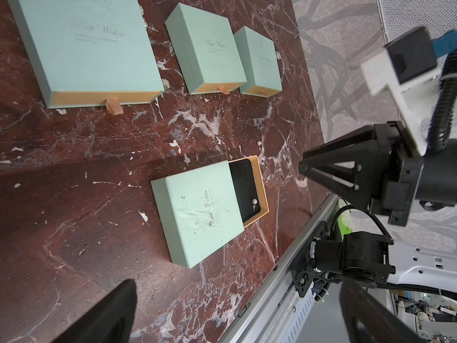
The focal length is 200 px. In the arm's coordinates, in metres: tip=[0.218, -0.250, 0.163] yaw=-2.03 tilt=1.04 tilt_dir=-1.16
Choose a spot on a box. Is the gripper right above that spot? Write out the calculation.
Box: at (250, 188)
Spot straight below the gripper: (121, 259)
Offset right in the image ≈ 0.173 m
Offset up in the image ≈ 0.084 m
Image right, in the arm's axes = (cos(yaw), sin(yaw)) = (cos(-2.03), sin(-2.03)) = (-0.443, -0.896)
Image up, in the arm's axes = (-sin(yaw), cos(yaw)) = (0.896, -0.443)
Move = offset right · image right + offset up · image up = 0.173 · (-0.443, -0.896) + 0.084 · (0.896, -0.443) = (-0.001, -0.192) m
Target = tip + move = (0.218, -0.250) + (-0.001, -0.192) = (0.217, -0.442) m
Distance to move = √((-0.001)² + (-0.192)²) = 0.192 m
Lined up (within 0.02 m)? 0.192 ≥ 0.02, so no
